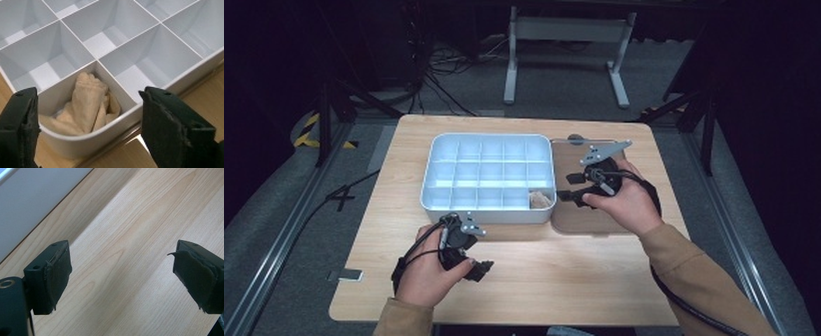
From where the picture was taken, pixel (x=52, y=22) is about ten inches away.
Depth-wise, of pixel (x=65, y=68) and pixel (x=192, y=38), the nearer is pixel (x=65, y=68).
Between pixel (x=212, y=17) and pixel (x=119, y=131), the object deeper in the scene is pixel (x=212, y=17).
